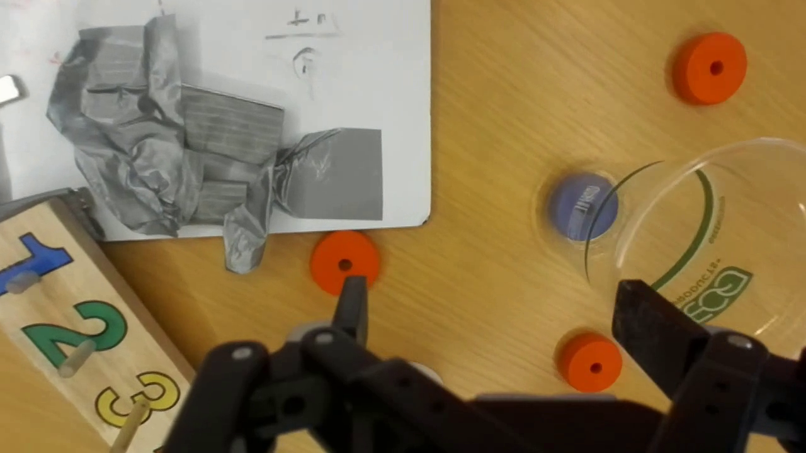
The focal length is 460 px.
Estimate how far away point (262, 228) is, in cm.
21.3
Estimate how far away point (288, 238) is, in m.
0.243
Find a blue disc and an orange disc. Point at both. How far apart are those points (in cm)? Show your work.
Blue disc: pixel (580, 206), depth: about 24.5 cm
Orange disc: pixel (345, 257), depth: about 23.8 cm
Offset in the image plane: about 12.7 cm
Depth offset = 24.5 - 23.8 = 0.7 cm
Straight-line distance = sqrt(offset in the image plane^2 + depth offset^2) = sqrt(12.7^2 + 0.7^2) = 12.7 cm
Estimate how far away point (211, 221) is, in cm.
21.8
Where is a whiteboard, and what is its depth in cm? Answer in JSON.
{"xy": [362, 38], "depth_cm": 22.1}
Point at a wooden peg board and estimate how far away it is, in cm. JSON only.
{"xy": [82, 306], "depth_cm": 21.0}
